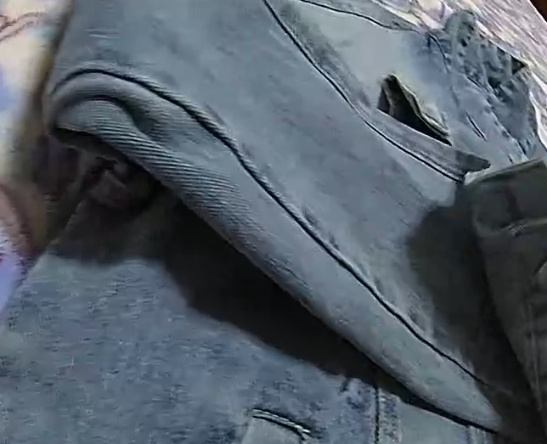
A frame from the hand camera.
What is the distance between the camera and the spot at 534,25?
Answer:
around 41.5 in
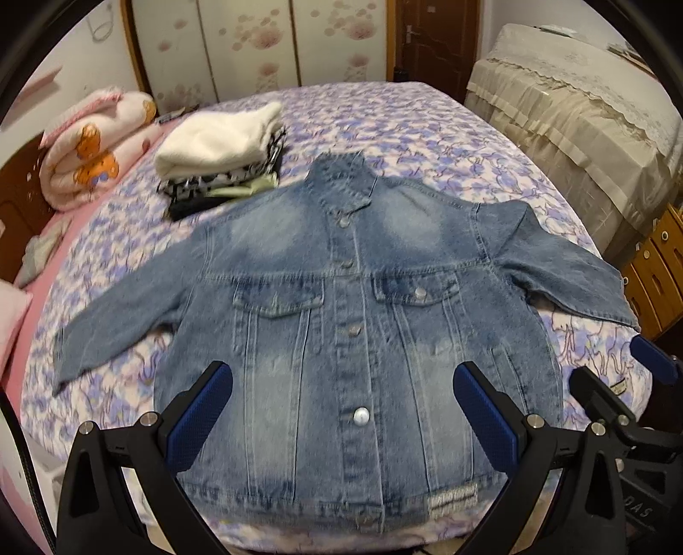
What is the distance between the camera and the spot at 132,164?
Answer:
around 32.3 in
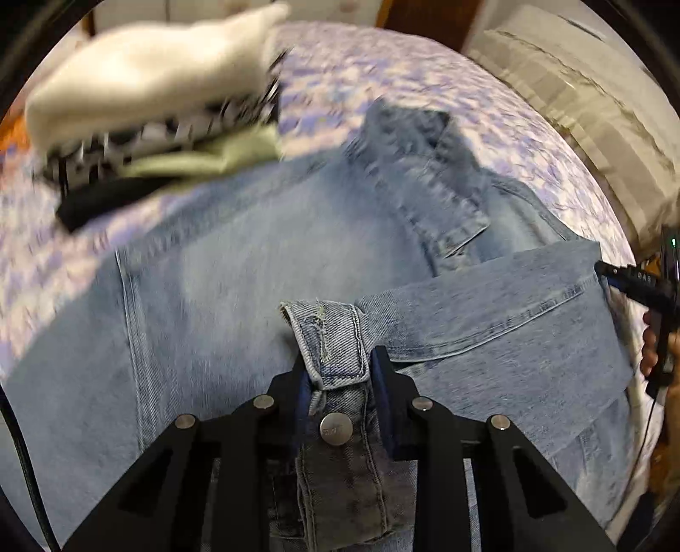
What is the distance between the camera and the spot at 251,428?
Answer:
around 2.5 in
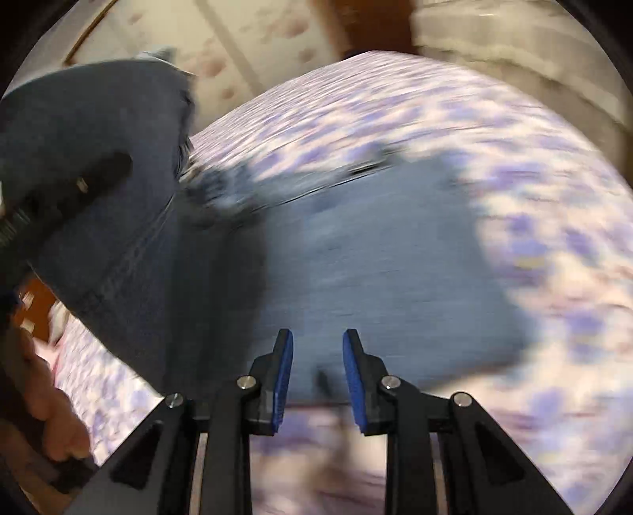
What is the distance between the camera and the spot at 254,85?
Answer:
around 56.9 in
